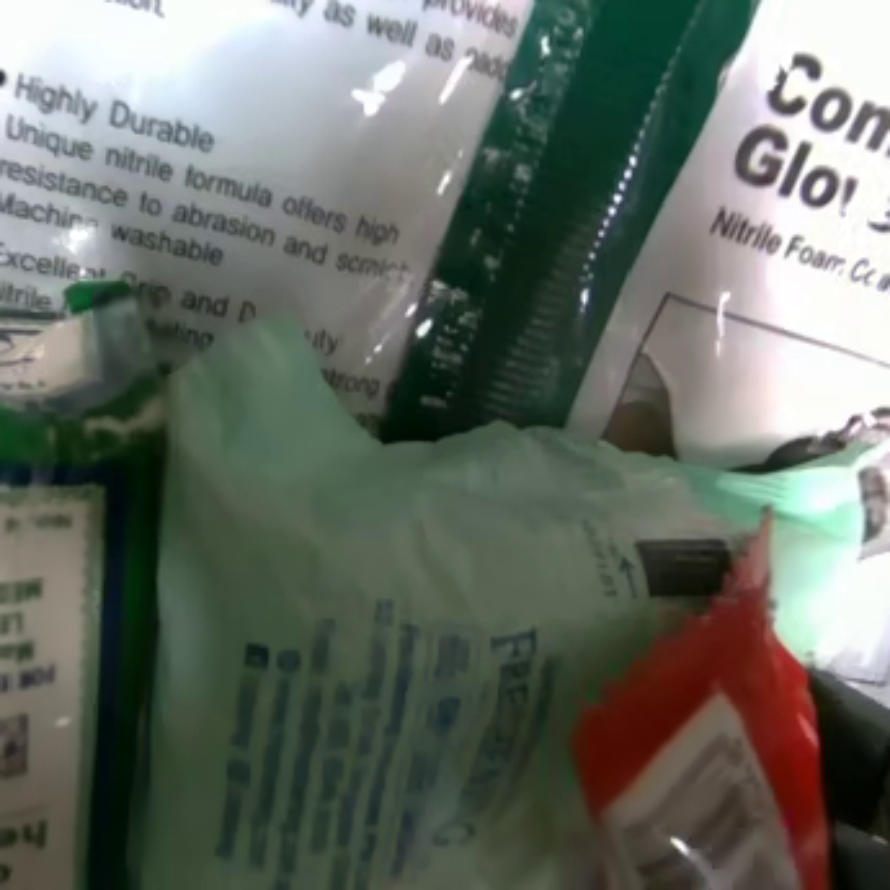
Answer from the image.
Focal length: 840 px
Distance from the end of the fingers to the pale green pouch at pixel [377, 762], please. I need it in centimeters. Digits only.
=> 2.4
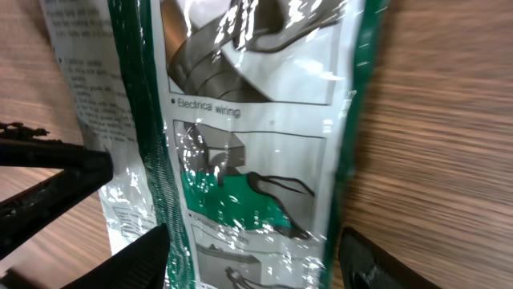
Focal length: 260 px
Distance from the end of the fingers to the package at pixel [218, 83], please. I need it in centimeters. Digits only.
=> 5.6
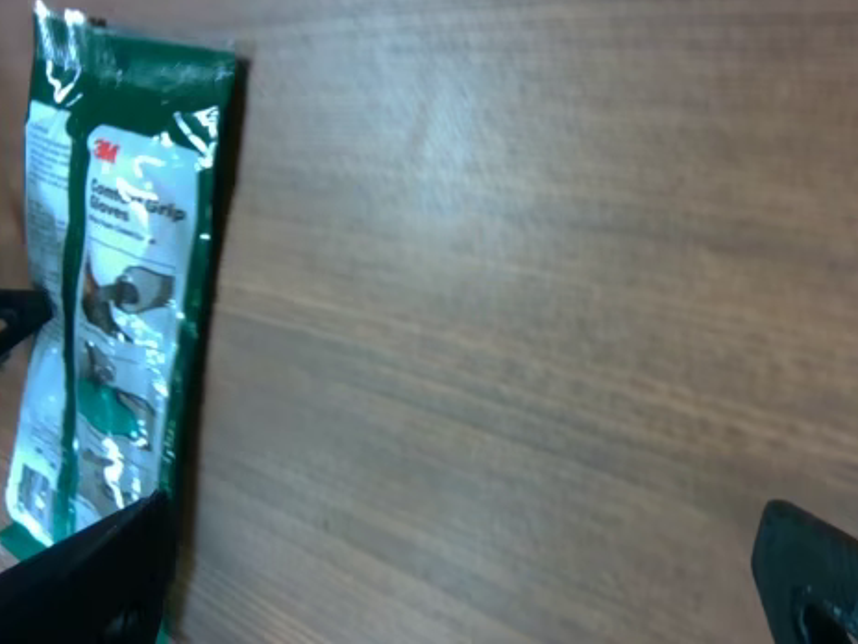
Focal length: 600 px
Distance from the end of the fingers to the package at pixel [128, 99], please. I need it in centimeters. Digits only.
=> 24.9
